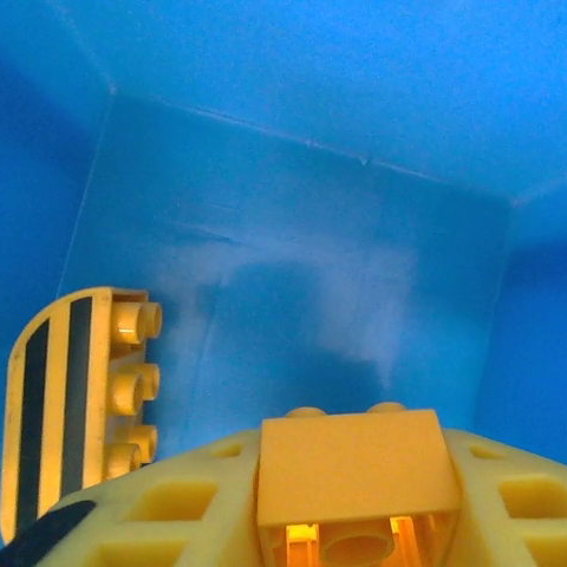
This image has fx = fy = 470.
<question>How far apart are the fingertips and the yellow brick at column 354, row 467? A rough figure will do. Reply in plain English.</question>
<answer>The straight-line distance between the gripper tips and the yellow brick at column 354, row 467 is 0.02 m.</answer>
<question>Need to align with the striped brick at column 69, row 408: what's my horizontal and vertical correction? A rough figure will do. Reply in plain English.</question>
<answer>The gripper is lined up with the striped brick at column 69, row 408 once it moves 0.06 m left and 0.00 m up.</answer>
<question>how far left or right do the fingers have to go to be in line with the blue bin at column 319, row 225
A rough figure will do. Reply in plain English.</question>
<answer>Seen from the wrist camera, the blue bin at column 319, row 225 is offset from the fingertips by 0.01 m left.</answer>
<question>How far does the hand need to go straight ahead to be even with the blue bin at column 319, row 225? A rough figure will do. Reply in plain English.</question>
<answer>Along the gripper's pointing direction, the blue bin at column 319, row 225 lies ahead of the fingertips by 0.06 m.</answer>
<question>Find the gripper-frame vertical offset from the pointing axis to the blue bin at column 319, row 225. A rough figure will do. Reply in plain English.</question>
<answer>On the wrist cam picture, the blue bin at column 319, row 225 is away from where the fingers aim, vertically, by 0.03 m up.</answer>
